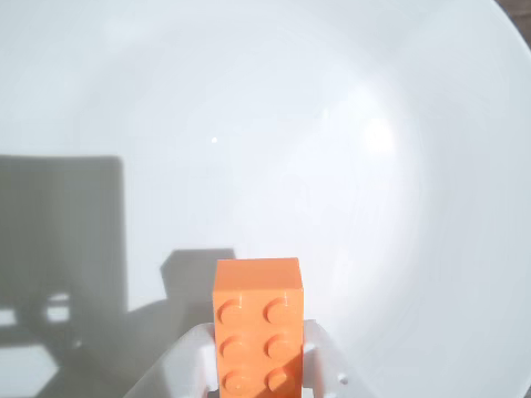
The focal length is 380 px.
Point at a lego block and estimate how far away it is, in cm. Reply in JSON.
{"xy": [248, 387], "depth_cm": 8.2}
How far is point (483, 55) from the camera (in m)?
0.12
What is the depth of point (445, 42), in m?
0.12
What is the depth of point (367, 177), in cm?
12.3
